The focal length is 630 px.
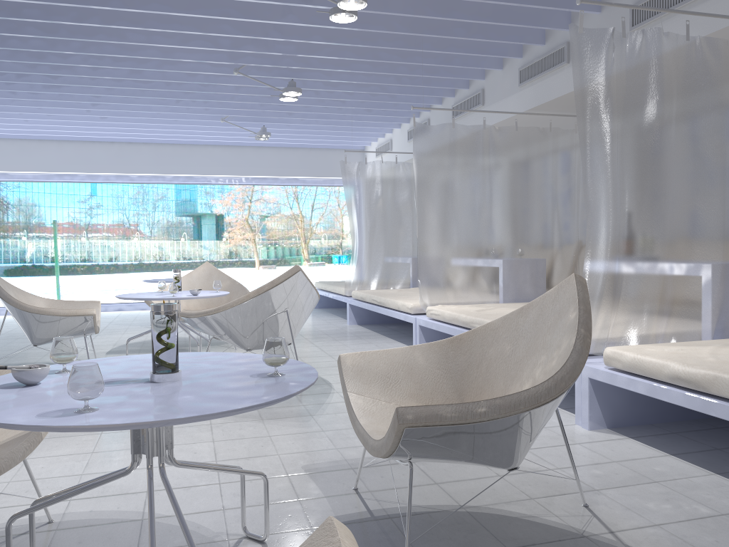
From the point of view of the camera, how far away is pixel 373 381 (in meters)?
2.21

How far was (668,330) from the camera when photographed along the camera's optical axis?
10.2 feet

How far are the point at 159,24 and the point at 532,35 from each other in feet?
9.31

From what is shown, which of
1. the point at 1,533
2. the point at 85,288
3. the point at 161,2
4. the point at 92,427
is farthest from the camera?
the point at 85,288

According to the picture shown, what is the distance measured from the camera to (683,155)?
308 cm

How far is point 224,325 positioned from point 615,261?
2.30 m

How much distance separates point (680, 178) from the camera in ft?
10.1

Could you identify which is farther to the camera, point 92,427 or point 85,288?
point 85,288

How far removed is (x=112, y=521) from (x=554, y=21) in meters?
4.33

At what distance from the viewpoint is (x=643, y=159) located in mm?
3007

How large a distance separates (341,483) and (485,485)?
52 centimetres

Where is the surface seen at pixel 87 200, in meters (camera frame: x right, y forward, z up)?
(-4.67, 10.64, 1.23)

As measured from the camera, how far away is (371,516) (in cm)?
200

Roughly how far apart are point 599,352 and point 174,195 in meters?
9.36

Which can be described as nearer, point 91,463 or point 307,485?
point 307,485

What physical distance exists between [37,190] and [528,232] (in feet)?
28.1

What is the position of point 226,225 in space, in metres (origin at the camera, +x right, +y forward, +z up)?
(-2.47, 11.28, 0.86)

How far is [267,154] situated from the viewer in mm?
9678

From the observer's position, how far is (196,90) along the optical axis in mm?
6316

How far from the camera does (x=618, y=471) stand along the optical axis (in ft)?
7.76

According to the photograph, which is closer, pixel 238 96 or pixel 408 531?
pixel 408 531

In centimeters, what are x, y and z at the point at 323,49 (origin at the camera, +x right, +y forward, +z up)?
(-34, 524, 186)

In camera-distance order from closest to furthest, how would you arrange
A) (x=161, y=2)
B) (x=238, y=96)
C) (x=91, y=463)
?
(x=91, y=463) → (x=161, y=2) → (x=238, y=96)
